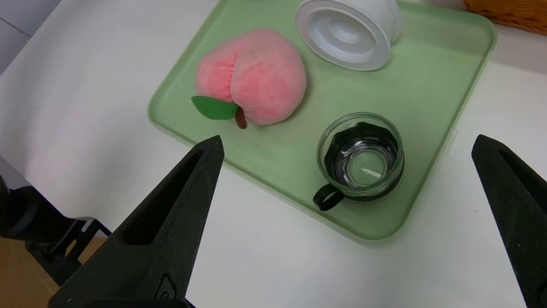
[request] Is the pink plush peach small enough across to fit a 200 mm opening?
1) Yes
2) No
[reply] 1) Yes
[request] What depth does the camera see the pink plush peach at?
1) 839 mm
2) 1378 mm
3) 311 mm
4) 511 mm
[reply] 3) 311 mm
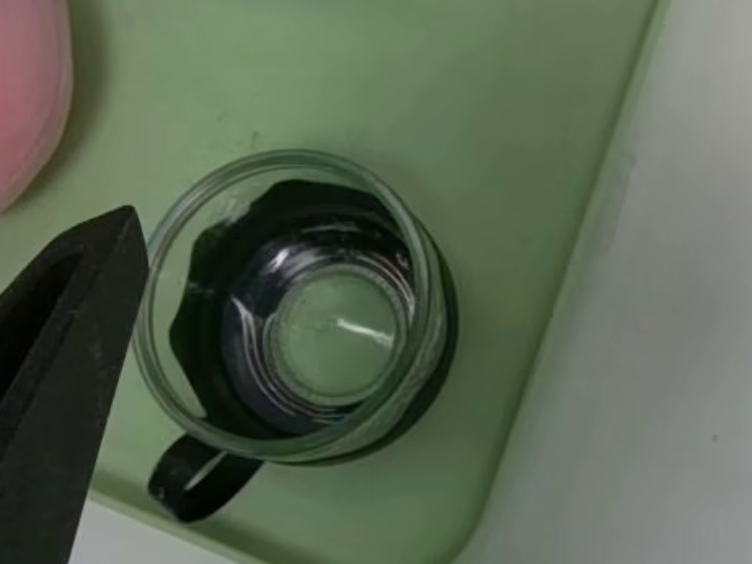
[request] Is the cup at column 299, row 297 small enough across to fit a 50 mm opening?
1) No
2) Yes
[reply] 1) No
[request] What depth does the camera see the cup at column 299, row 297 at?
1) 305 mm
2) 651 mm
[reply] 1) 305 mm
